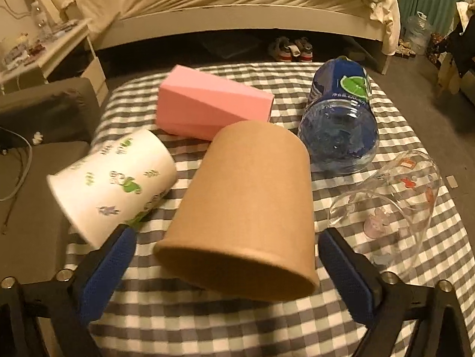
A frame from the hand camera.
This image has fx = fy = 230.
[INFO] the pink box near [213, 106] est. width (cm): 6
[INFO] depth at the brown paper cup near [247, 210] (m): 0.09
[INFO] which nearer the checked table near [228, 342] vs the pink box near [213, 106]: checked table
